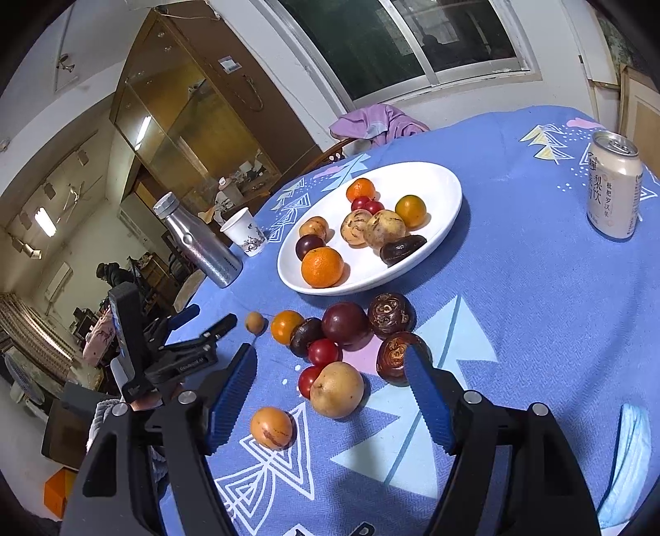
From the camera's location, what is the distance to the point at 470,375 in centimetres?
15.4

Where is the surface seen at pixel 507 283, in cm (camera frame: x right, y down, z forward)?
(15.2, 0.2, 18.1)

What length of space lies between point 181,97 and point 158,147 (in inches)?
21.65

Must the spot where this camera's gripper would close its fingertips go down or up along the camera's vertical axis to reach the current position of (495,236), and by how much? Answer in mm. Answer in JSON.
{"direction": "up", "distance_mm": 82}

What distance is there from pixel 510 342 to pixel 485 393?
1.72 inches

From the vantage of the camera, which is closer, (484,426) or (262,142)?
(484,426)

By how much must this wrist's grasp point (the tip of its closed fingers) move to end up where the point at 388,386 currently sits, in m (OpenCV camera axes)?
(0.044, 0.047, 0.057)

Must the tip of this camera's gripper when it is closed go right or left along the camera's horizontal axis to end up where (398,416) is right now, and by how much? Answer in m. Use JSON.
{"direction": "right", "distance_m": 0.048}

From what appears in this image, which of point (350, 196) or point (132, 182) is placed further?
point (132, 182)

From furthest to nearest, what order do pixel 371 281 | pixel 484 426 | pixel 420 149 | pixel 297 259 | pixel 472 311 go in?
pixel 420 149
pixel 297 259
pixel 371 281
pixel 472 311
pixel 484 426

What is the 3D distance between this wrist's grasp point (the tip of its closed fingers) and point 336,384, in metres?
0.05

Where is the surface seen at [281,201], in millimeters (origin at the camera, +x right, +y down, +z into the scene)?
(-133, -211, 637)

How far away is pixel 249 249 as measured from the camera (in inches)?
19.46

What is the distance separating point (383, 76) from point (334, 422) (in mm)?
1573

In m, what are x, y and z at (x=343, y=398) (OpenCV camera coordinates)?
(0.008, 0.083, 0.167)

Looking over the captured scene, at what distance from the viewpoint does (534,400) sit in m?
0.11

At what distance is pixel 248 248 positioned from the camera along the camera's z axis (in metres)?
0.49

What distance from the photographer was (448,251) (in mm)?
241

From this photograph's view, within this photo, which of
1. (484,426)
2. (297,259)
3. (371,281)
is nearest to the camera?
(484,426)

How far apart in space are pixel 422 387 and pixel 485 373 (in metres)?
0.09

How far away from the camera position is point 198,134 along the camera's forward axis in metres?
1.18

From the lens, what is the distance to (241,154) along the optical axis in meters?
1.23

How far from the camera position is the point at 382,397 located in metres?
0.18

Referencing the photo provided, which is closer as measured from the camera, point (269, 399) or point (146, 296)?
point (269, 399)

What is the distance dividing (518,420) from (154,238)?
501.0 centimetres

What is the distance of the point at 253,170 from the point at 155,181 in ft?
9.45

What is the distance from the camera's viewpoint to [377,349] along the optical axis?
21.5 centimetres
